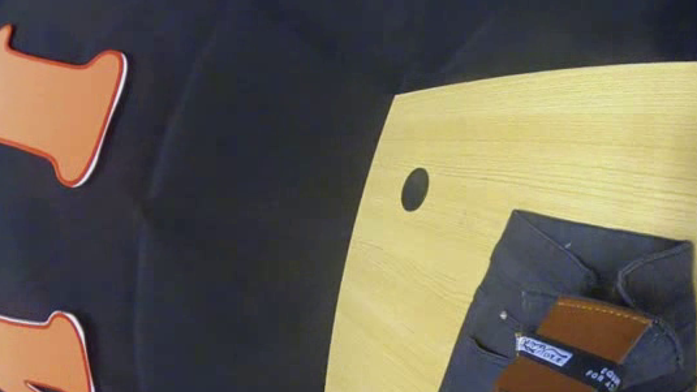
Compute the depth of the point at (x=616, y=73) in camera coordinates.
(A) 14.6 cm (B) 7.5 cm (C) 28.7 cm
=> C
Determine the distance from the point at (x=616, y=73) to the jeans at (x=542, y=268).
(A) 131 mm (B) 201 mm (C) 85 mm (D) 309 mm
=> B
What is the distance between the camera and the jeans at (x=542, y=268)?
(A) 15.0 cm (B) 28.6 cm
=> B
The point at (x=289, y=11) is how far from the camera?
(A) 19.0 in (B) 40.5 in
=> A
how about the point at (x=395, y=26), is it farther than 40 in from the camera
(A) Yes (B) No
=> B
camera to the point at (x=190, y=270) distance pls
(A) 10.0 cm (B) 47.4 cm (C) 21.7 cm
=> B
